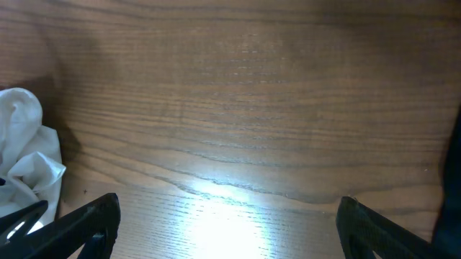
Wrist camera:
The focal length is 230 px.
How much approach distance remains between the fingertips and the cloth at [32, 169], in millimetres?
159mm
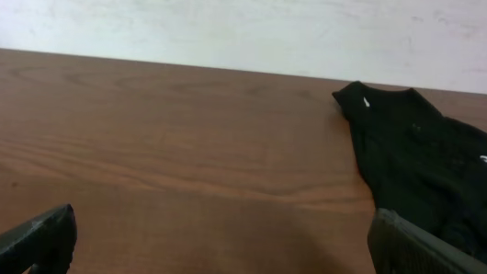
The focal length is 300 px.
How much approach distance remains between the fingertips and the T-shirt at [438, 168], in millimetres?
224mm
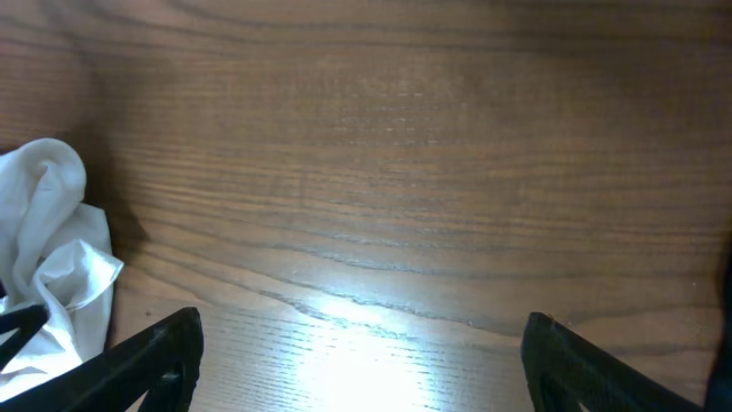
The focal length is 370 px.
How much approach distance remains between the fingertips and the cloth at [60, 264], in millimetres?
153mm
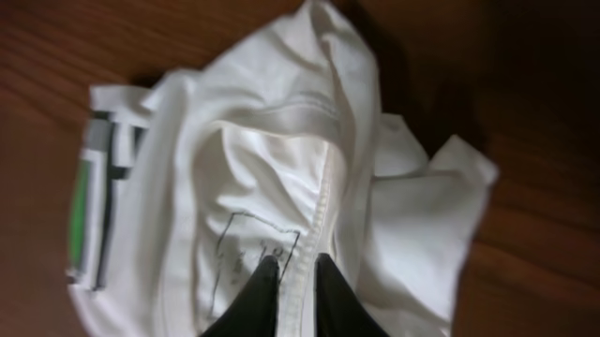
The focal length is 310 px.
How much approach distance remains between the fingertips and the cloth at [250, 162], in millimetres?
84mm
